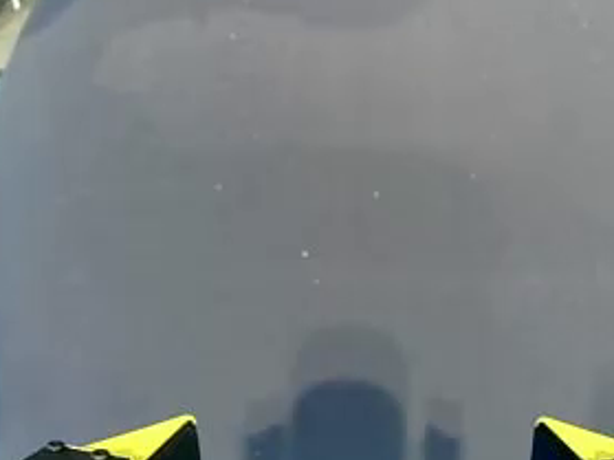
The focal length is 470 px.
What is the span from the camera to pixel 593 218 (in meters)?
0.277

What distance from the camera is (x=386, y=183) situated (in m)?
0.298

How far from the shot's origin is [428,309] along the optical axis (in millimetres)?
272

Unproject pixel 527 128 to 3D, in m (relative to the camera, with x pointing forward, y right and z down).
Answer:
(0.301, 0.156, -0.075)

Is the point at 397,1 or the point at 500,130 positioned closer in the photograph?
the point at 500,130

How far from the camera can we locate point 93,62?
1.177 ft

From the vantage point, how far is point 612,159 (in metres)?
0.288

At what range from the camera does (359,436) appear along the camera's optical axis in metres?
0.255

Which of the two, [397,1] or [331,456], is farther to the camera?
[397,1]

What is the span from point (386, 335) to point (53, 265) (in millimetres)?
243

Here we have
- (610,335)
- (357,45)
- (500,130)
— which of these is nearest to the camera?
(610,335)

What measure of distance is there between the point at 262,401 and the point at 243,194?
0.134m

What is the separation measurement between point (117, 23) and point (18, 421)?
341mm

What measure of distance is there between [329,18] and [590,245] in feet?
0.859

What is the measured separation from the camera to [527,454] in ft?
0.783

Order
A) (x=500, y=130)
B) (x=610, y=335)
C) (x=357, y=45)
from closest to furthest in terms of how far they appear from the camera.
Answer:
(x=610, y=335)
(x=500, y=130)
(x=357, y=45)

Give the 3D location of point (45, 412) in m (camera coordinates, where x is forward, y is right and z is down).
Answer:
(0.276, -0.193, 0.126)

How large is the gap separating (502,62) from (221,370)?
0.301 metres

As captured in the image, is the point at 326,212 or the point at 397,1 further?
the point at 397,1

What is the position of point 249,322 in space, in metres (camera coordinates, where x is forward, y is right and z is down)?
(0.281, -0.036, 0.057)

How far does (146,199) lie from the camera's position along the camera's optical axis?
1.028ft

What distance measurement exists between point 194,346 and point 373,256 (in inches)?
4.97

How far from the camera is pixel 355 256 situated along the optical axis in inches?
11.28
